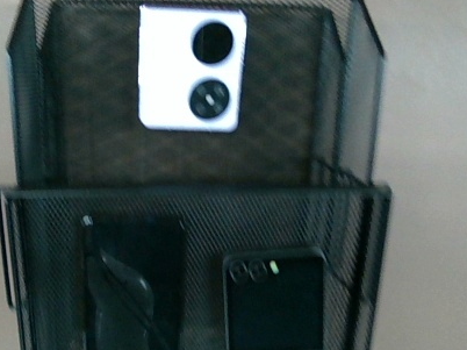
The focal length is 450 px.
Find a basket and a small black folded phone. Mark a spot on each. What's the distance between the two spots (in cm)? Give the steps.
Basket: at (22, 262), depth ~ 30.6 cm
Small black folded phone: at (273, 302), depth ~ 31.8 cm
Difference in the image plane ~ 17.6 cm
Depth difference = 31.8 - 30.6 = 1.2 cm
Straight-line distance = sqrt(difference in the image plane**2 + depth difference**2) = sqrt(17.6**2 + 1.2**2) = 17.6 cm
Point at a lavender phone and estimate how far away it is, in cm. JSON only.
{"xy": [193, 68], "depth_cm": 32.5}
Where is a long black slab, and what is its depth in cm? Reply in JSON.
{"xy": [133, 314], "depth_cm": 32.3}
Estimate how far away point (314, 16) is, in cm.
40.1
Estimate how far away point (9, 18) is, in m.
0.39
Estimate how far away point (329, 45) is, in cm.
40.1
